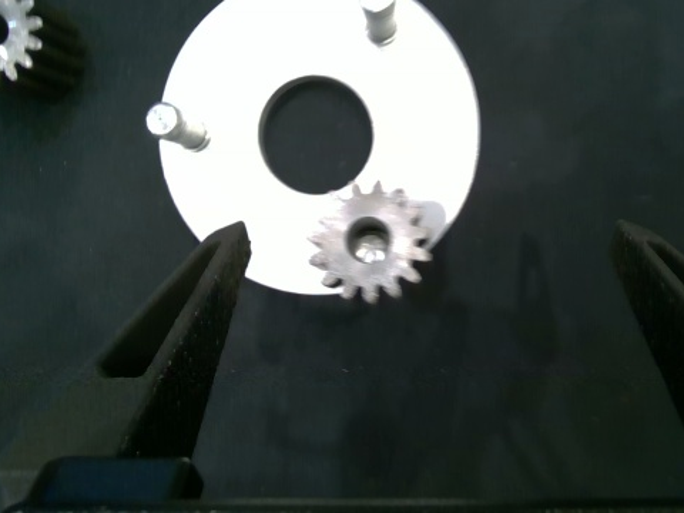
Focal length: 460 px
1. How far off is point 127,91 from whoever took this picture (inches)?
Roughly 8.6 inches.
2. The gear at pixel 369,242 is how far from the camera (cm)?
Roughly 18.0 centimetres.
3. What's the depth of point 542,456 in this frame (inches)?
Estimated at 8.0 inches.
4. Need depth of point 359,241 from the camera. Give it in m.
0.180 metres from the camera.
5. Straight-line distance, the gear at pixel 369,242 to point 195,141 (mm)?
Roughly 88 millimetres.
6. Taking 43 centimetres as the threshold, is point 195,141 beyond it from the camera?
no
